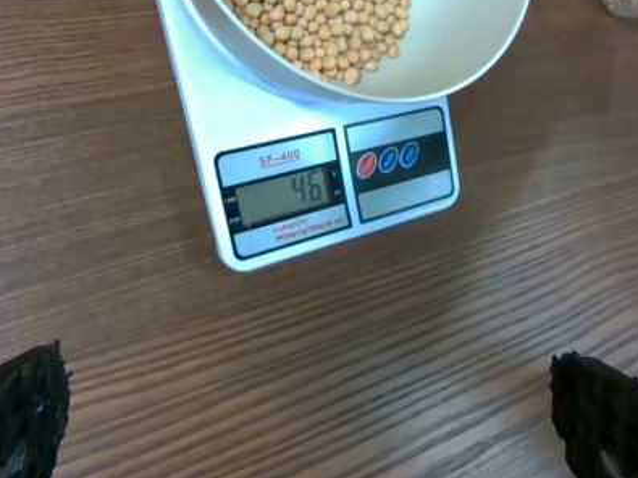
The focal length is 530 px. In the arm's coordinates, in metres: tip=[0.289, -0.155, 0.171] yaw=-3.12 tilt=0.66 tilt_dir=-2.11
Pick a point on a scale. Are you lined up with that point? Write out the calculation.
Scale: pixel (323, 170)
Where the gripper would land if it went straight down: (182, 288)
Gap right in the picture: about 0.068 m
Gap up in the picture: about 0.063 m
Picture right, in the arm's axes = (cos(yaw), sin(yaw)) = (cos(-3.12), sin(-3.12)) = (-1.000, -0.022)
Picture up, in the arm's axes = (-sin(yaw), cos(yaw)) = (0.022, -1.000)
Move = gap right * picture right + gap up * picture up = 0.068 * (-1.000, -0.022) + 0.063 * (0.022, -1.000) = (-0.067, -0.064) m
New position = tip + move = (0.289, -0.155) + (-0.067, -0.064) = (0.222, -0.219) m
Distance to move = sqrt((-0.067)^2 + (-0.064)^2) = 0.093 m
Lined up (within 0.02 m)? 0.093 >= 0.02, so no
